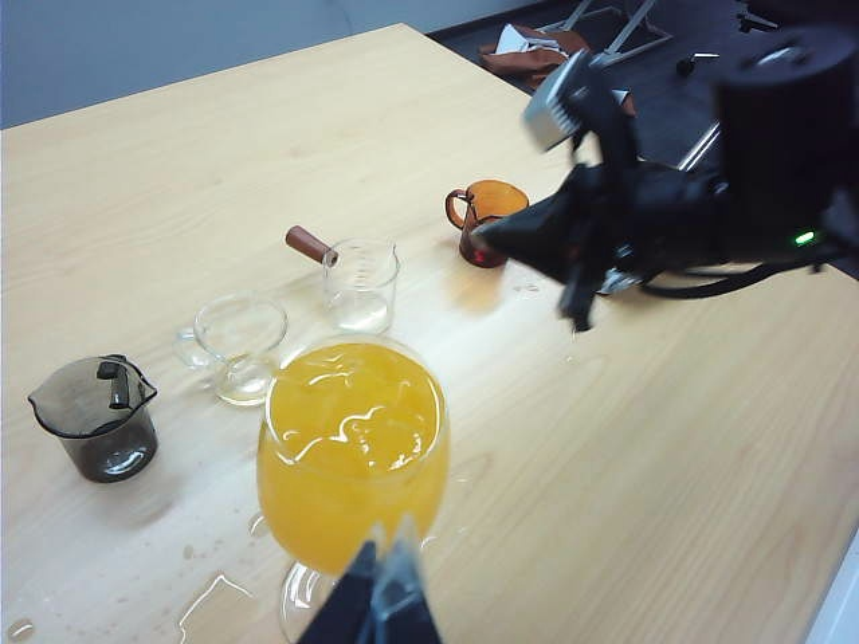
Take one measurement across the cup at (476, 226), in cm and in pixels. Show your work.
True span ≈ 7.8 cm
Opposite edges: (464, 258), (495, 180)
Apparent span = sqrt((495 - 464)^2 + (258 - 180)^2) = 84 px
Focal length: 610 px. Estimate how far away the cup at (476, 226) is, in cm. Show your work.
Distance from the camera = focal length * true span / apparent span = 610 * 7.8 / 84 = 56.6 cm
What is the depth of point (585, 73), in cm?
32.2
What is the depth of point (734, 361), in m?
0.540
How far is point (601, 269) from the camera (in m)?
0.345
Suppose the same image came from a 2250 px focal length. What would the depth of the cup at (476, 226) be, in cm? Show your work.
Distance from the camera = focal length * true span / apparent span = 2250 * 7.8 / 84 = 208.9 cm
